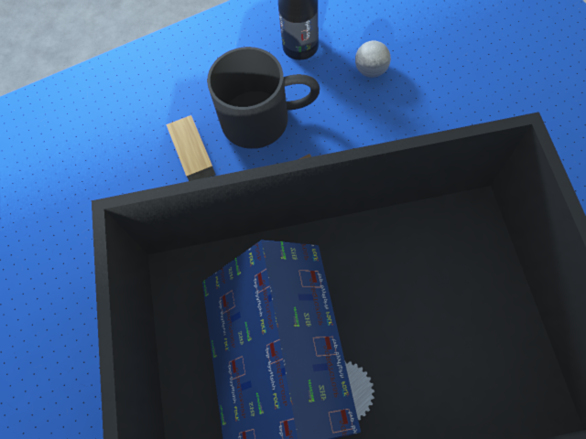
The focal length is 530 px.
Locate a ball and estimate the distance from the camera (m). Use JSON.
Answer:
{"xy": [373, 58], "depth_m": 0.576}

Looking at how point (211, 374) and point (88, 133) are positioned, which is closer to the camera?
point (211, 374)

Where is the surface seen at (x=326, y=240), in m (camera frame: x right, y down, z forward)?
(0.034, 0.022, 0.533)

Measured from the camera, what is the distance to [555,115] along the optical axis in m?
0.577

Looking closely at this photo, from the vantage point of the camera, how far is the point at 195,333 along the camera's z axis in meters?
0.504

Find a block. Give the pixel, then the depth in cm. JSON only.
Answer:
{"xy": [190, 149], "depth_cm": 56.2}

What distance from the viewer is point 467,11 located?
2.096 ft

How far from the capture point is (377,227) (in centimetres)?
53.6

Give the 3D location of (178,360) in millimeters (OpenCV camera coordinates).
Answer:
(-108, 133, 495)

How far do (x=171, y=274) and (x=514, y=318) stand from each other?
0.333 m

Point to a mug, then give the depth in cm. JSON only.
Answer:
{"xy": [252, 87], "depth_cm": 59.9}

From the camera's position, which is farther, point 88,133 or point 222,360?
point 88,133

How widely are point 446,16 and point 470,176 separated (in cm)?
23.8

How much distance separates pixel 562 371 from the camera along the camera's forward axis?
0.472m

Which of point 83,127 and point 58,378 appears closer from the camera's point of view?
point 58,378

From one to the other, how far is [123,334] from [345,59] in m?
0.398

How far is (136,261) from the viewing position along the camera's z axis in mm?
493

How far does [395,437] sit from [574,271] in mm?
205

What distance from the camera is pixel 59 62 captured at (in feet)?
5.988

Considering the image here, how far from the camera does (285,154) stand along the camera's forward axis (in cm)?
57.7
